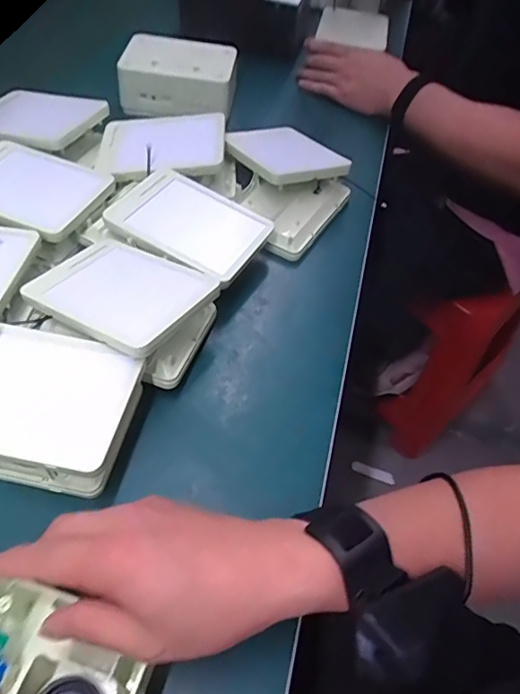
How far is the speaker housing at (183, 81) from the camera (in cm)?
67.3
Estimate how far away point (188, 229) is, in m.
0.485
